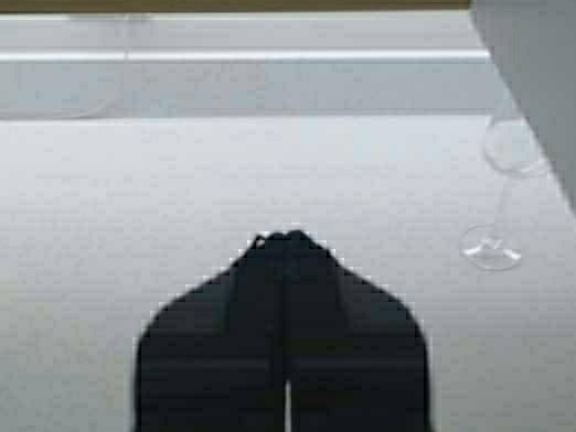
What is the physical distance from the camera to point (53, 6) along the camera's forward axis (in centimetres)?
53.3

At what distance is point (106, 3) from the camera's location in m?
0.54

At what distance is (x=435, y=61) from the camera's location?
0.88 metres

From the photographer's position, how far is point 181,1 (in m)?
0.54

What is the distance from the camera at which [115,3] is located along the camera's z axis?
1.778 ft

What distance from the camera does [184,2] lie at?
53.5cm

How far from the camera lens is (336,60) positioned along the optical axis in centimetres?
88.5

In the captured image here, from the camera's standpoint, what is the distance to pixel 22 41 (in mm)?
900
